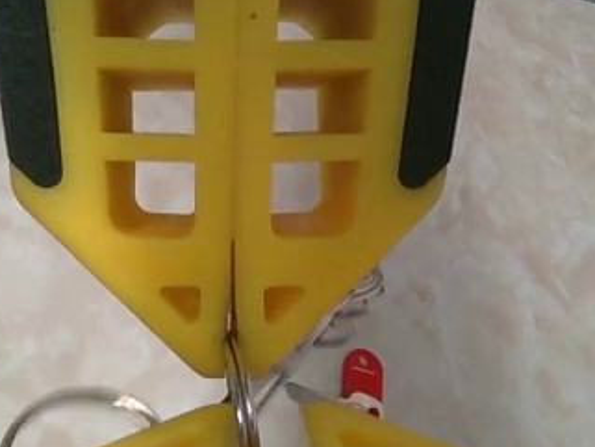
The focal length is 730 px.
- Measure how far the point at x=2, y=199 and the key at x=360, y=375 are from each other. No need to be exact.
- 207 millimeters
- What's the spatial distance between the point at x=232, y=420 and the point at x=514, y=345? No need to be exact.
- 385 millimeters
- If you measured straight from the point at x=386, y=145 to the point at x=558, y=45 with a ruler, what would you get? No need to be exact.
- 627 millimeters
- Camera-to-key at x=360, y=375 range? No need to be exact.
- 387 millimeters
